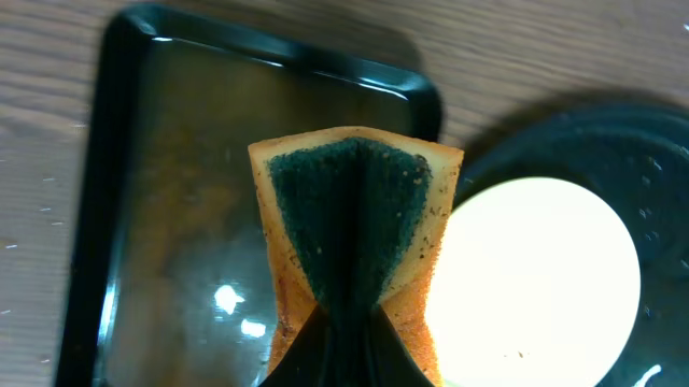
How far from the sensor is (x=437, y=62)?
0.237m

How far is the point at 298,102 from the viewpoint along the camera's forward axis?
0.734 ft

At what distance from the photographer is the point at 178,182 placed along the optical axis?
22.0 centimetres

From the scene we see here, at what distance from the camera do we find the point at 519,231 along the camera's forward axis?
257 millimetres

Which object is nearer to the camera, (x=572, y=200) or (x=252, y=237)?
(x=252, y=237)

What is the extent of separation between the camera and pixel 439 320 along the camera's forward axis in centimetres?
25.5

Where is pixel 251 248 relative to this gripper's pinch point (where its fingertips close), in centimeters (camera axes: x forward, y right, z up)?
(13.8, -6.3, -0.3)

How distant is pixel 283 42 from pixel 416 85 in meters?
0.082

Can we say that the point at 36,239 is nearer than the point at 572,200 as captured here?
Yes

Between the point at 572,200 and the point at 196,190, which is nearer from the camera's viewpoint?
the point at 196,190

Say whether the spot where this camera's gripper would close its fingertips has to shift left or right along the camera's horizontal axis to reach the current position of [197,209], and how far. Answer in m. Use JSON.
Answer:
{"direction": "left", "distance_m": 0.096}

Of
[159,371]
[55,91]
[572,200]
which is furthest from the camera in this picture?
[572,200]

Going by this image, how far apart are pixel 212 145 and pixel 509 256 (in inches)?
8.78

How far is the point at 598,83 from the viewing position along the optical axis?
257 mm

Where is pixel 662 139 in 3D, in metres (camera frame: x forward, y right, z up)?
(0.264, 0.240, 0.042)

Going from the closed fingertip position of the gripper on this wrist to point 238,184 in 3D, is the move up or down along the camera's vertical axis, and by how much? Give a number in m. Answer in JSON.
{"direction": "up", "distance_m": 0.040}

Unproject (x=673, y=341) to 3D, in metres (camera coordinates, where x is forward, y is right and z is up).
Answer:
(0.298, 0.279, -0.126)

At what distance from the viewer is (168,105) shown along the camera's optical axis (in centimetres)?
21.2

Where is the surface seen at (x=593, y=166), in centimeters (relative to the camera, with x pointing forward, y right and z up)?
(26.2, 18.6, 2.1)

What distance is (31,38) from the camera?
7.88 inches

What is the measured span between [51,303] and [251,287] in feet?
0.413

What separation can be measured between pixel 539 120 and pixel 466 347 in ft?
0.580

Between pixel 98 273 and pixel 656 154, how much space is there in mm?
401

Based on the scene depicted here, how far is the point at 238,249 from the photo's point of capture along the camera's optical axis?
0.760ft

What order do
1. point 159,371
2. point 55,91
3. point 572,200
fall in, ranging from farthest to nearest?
point 572,200 → point 159,371 → point 55,91

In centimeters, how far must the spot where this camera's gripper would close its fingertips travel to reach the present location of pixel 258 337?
17.2

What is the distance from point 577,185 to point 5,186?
38.3 cm
